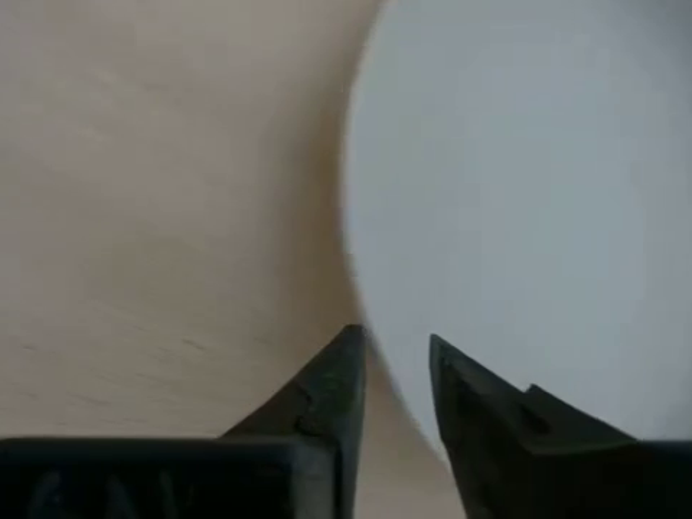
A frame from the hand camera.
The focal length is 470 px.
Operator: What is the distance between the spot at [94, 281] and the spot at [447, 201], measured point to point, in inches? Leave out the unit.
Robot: 4.2
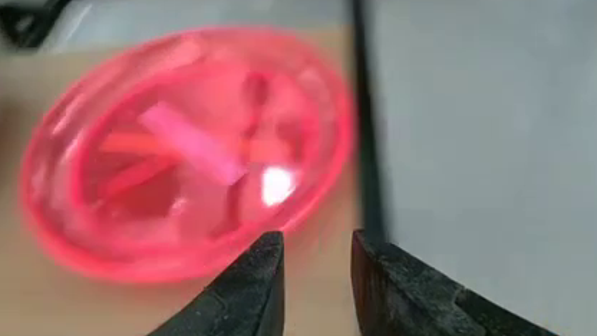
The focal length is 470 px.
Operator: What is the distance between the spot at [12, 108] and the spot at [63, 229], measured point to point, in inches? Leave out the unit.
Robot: 4.7
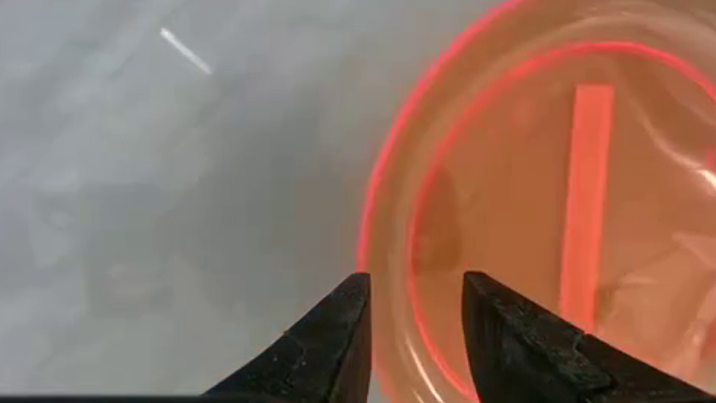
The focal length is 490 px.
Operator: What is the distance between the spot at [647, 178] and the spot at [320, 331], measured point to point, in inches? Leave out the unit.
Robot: 5.1
